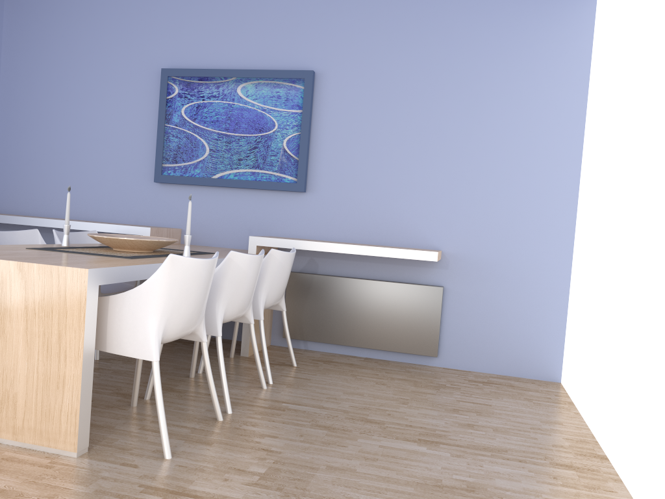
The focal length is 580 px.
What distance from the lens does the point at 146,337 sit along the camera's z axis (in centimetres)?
227

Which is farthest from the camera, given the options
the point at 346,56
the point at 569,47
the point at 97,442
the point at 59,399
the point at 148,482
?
the point at 346,56

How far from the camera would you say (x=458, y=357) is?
4133 millimetres

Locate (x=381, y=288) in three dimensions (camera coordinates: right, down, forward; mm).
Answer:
(355, 285, 4174)

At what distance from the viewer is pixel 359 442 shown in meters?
2.56

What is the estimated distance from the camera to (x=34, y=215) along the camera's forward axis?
4946mm

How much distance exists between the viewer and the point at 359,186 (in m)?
4.28

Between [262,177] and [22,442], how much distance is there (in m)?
2.60

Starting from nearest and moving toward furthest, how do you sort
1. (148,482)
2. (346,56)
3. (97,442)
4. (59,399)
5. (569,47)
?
1. (148,482)
2. (59,399)
3. (97,442)
4. (569,47)
5. (346,56)

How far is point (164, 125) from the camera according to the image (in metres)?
4.57

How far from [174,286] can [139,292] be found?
0.13 m

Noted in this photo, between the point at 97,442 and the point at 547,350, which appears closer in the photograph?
the point at 97,442

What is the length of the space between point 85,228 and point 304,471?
2.90 m

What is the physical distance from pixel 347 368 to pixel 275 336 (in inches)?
30.6

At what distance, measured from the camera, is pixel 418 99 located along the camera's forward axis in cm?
416

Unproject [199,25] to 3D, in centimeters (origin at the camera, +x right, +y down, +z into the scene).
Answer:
(-106, -178, 456)

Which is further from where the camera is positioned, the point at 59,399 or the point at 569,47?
the point at 569,47

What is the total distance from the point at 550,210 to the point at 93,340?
3.06 m

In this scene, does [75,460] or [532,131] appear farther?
[532,131]

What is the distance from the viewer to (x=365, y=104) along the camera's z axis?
4256 mm

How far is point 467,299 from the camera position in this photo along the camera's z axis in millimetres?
4112

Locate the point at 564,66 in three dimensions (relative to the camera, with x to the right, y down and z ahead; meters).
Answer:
(1.58, -1.25, 3.93)

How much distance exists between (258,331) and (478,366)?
1.60 metres
